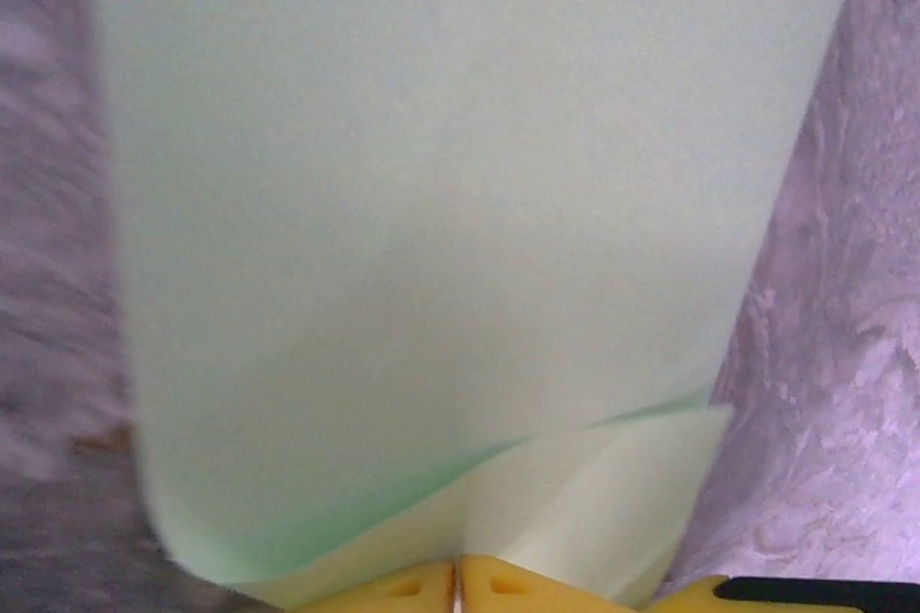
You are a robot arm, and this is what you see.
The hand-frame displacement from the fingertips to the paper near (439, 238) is 2 mm left, 55 mm up and 1 mm back.
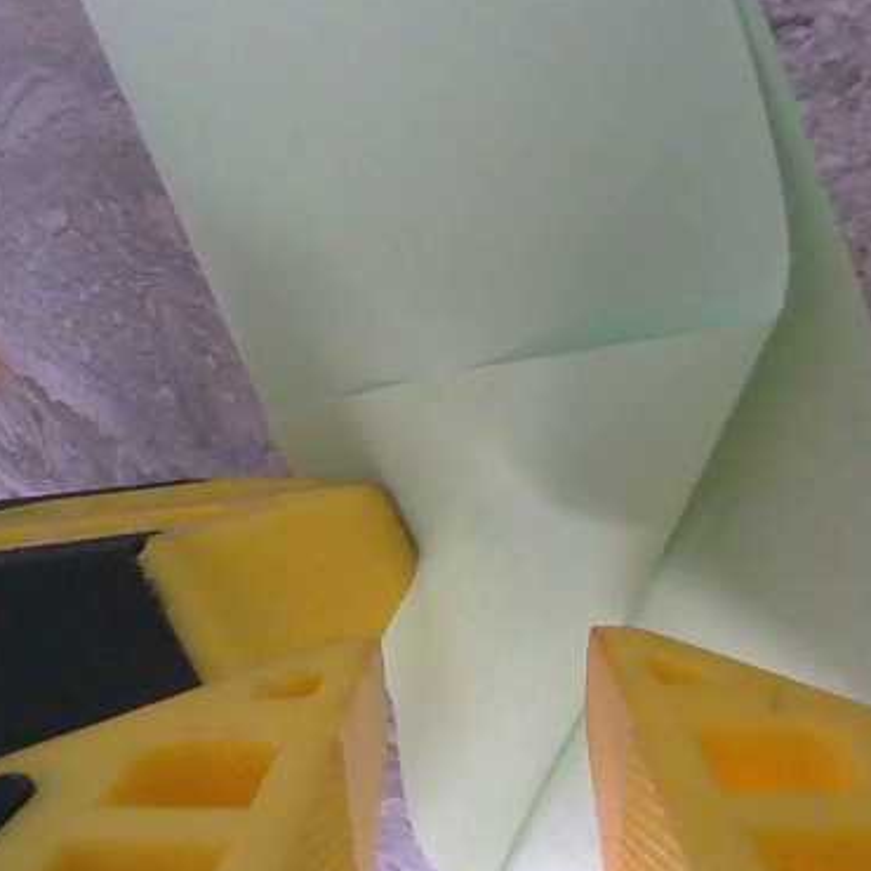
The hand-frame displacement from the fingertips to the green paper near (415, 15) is 8 mm left, 60 mm up and 36 mm forward.
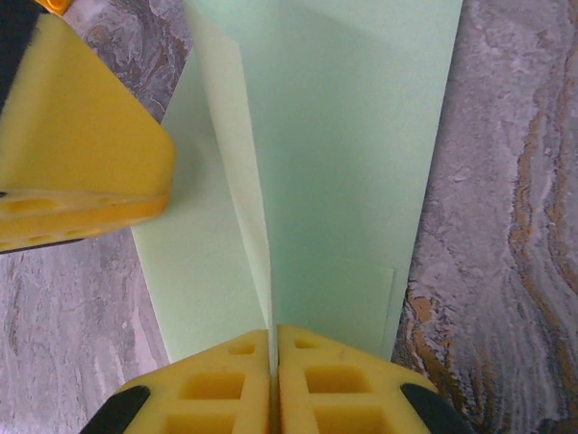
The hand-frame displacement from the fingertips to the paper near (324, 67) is 15 mm right, 61 mm up and 50 mm forward.
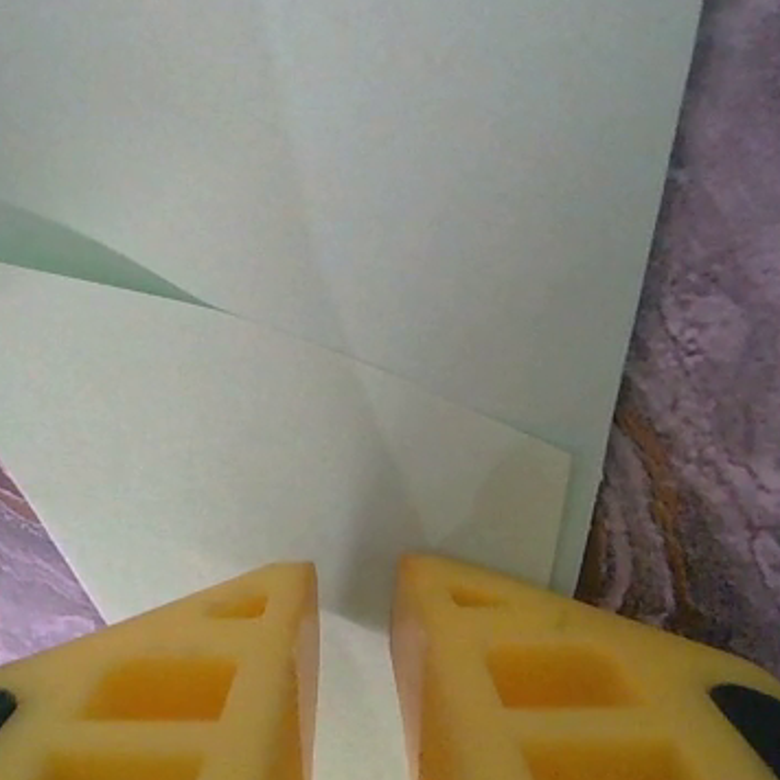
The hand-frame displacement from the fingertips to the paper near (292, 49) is 7 mm left, 56 mm up and 17 mm forward.
